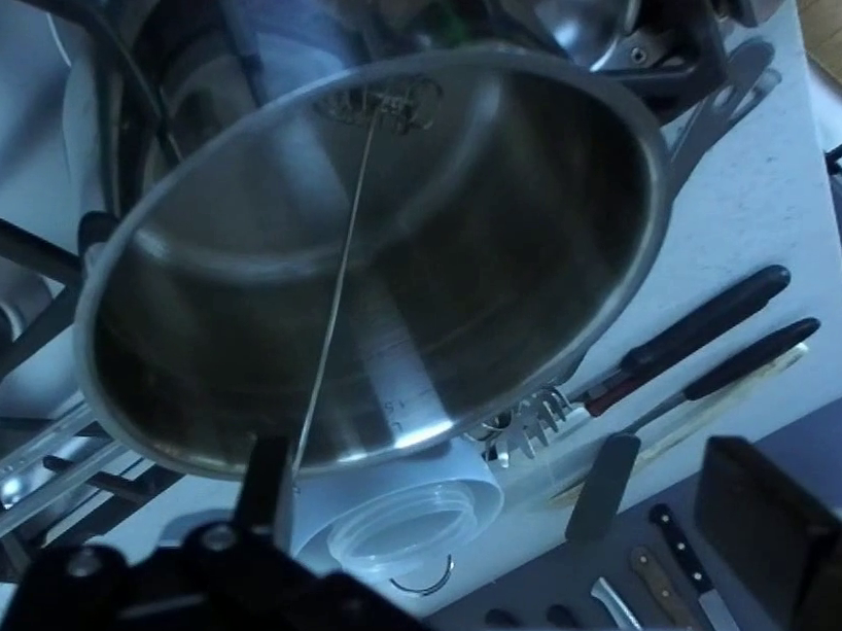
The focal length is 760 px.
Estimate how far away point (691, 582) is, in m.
0.855
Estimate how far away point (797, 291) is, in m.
0.598
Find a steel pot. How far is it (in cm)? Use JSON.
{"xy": [537, 205], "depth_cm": 27.1}
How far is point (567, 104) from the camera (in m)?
0.227
